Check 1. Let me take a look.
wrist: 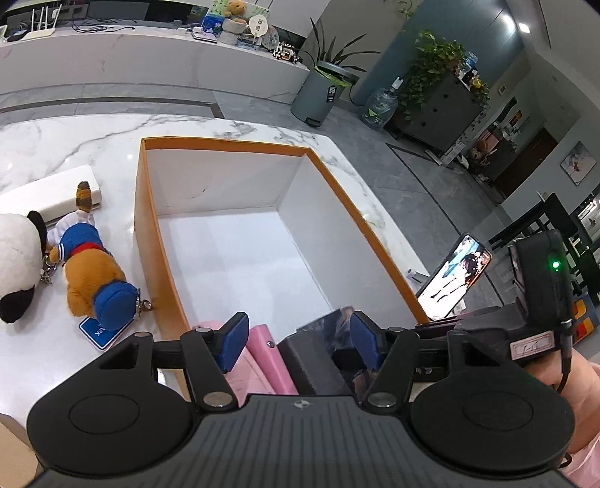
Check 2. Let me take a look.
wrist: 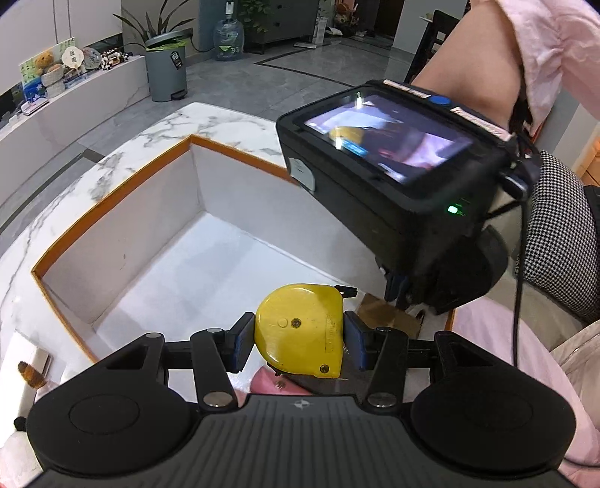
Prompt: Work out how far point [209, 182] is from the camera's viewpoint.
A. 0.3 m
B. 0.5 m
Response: A

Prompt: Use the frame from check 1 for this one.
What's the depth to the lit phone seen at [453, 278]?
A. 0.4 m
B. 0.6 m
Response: A

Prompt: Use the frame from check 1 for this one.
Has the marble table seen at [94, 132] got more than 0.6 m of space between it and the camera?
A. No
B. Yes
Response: A

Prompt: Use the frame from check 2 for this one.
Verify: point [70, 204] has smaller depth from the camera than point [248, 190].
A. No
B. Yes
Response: A

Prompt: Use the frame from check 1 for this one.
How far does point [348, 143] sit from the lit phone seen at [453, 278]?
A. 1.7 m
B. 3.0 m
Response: A

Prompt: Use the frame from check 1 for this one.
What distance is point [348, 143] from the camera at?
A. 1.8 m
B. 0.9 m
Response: A

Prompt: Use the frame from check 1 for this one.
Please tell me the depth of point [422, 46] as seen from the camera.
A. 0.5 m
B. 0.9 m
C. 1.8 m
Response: C

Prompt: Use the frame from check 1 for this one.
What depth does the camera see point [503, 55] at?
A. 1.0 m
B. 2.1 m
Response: B

